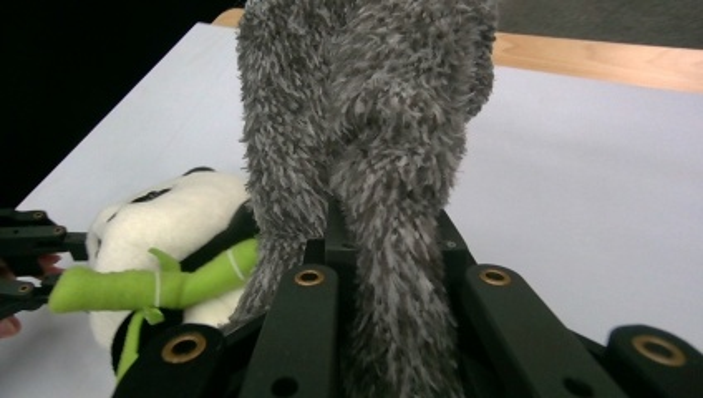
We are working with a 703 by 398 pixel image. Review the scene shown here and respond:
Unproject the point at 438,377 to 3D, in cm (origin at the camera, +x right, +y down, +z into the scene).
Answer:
(1.7, 3.4, 6.9)

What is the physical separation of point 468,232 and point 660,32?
139.1 cm

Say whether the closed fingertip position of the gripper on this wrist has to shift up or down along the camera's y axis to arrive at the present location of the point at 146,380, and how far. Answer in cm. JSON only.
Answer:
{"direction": "down", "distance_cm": 1.7}

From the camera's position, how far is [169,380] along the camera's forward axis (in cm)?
5.1

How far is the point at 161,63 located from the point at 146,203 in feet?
1.264

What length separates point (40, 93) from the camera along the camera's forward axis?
1.788ft

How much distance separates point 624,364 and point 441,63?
6.8 centimetres

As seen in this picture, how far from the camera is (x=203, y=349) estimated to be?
5.7 centimetres

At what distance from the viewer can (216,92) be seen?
1.441ft

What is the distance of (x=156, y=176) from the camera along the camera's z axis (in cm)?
39.3

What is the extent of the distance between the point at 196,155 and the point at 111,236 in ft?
0.668

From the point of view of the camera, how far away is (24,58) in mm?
520

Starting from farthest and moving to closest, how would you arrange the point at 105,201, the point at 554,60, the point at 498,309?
the point at 105,201 > the point at 554,60 > the point at 498,309

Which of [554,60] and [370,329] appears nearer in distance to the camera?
[370,329]

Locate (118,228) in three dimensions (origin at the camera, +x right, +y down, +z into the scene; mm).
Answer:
(-132, 16, 203)

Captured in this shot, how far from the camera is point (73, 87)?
1.872 feet

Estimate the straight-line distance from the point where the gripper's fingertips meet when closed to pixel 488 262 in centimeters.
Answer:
16.3

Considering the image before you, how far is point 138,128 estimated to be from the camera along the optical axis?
45.0cm

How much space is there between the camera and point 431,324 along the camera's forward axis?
7.1cm

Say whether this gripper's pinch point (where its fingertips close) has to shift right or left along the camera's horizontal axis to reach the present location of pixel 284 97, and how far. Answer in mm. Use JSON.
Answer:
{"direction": "left", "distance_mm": 27}

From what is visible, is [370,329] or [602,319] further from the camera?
[602,319]

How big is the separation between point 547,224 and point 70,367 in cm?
39.7

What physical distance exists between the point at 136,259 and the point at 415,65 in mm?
185

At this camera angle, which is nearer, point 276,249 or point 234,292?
point 276,249

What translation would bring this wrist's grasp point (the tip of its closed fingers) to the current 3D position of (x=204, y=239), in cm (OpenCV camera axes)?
(-9.5, 1.5, 10.0)

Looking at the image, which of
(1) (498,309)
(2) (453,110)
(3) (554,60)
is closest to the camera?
(1) (498,309)

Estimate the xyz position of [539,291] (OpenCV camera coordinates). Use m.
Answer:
(0.120, 0.058, 0.227)
